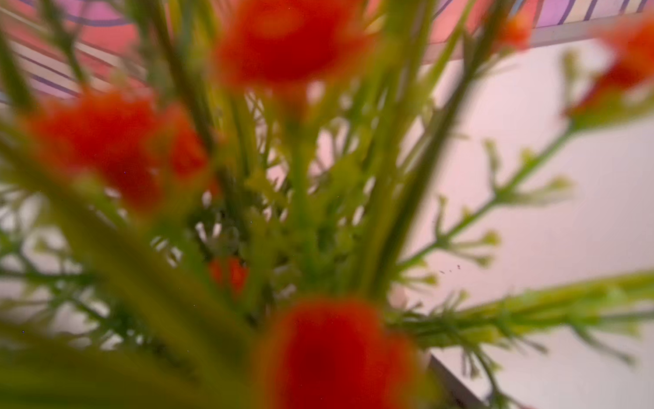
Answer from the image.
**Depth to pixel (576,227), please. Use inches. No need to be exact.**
Roughly 8 inches.

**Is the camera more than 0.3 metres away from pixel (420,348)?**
No.

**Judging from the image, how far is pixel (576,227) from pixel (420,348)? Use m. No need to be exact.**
Roughly 0.15 metres.

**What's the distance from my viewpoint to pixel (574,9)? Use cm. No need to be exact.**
Roughly 28 centimetres.

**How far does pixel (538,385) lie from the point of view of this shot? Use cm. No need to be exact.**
Roughly 17 centimetres.

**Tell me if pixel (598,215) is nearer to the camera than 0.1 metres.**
No.

